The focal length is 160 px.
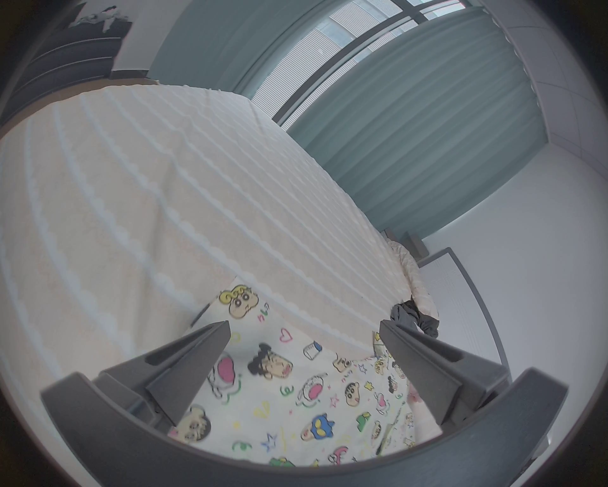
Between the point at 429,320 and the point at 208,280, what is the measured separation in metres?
0.882

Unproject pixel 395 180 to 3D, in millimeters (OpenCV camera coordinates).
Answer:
(787, -535, 1236)

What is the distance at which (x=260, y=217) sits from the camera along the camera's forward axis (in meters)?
0.320

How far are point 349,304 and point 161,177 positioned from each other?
0.457 meters

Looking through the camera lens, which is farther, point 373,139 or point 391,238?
point 391,238

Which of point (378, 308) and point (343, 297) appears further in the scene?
point (378, 308)

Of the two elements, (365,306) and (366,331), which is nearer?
(366,331)

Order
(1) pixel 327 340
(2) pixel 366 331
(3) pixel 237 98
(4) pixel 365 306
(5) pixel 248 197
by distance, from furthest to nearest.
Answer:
(3) pixel 237 98 → (4) pixel 365 306 → (2) pixel 366 331 → (5) pixel 248 197 → (1) pixel 327 340

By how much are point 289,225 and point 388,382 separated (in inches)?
17.99

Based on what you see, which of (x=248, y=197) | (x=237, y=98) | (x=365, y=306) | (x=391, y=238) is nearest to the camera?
(x=248, y=197)

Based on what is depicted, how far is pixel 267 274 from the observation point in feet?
0.849

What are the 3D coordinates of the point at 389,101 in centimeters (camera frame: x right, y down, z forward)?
(62.6, -103.2, 87.2)

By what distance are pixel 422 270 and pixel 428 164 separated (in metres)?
0.952

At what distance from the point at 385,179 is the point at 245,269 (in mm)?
1403

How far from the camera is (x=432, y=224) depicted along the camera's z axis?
1.435 meters

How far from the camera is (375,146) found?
3.607 ft

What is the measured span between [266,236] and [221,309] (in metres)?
0.162

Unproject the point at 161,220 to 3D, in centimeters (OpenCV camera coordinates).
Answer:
(-18.4, -3.0, 17.2)

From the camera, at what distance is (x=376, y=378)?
28.8 centimetres

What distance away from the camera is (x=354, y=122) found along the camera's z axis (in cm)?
102.5

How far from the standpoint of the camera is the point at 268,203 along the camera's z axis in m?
0.366

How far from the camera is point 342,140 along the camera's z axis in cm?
112.3

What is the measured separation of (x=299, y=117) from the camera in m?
1.077
